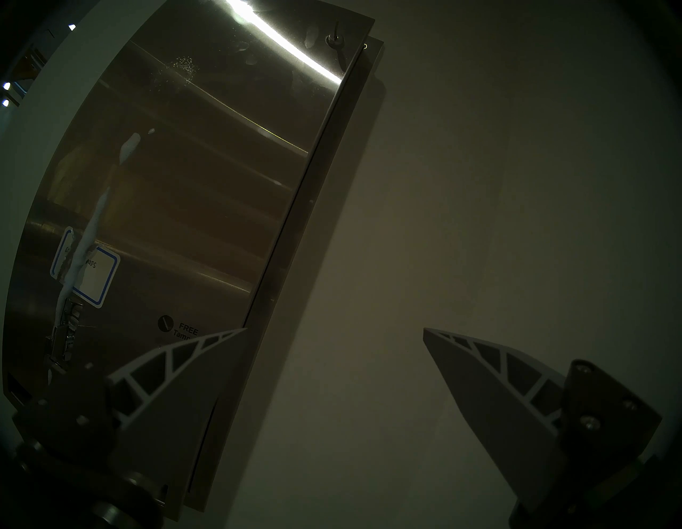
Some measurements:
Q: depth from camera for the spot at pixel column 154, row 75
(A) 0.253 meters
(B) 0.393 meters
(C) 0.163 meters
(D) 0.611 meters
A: A
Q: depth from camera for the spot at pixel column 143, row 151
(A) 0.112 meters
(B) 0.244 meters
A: B
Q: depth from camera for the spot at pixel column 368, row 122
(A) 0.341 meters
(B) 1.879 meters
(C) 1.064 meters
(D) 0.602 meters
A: A
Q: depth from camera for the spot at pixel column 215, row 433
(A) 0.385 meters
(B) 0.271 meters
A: B
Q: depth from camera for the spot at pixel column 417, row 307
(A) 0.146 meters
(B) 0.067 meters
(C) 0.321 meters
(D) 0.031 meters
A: C
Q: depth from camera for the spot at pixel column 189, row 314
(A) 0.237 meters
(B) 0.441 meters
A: A
